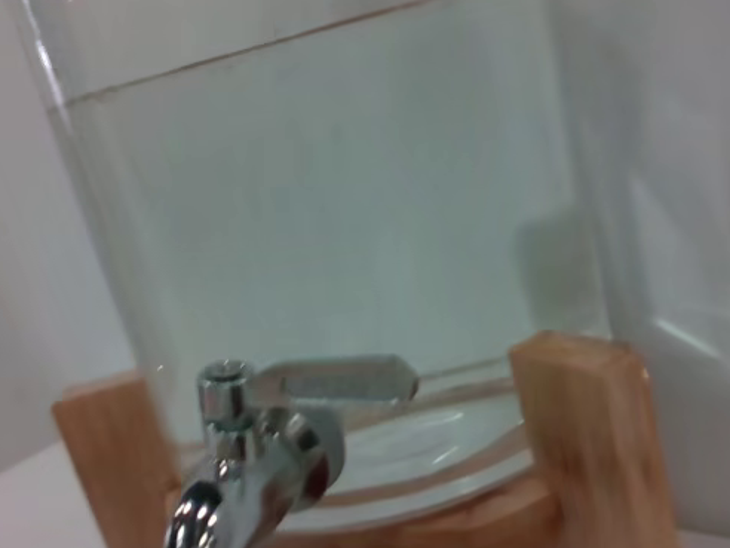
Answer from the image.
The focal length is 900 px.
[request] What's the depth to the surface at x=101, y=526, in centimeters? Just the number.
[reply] 30.8
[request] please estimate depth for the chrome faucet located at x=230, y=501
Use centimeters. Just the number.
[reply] 21.2
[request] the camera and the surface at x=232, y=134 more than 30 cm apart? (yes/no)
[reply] No
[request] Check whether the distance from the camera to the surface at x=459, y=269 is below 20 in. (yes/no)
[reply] Yes
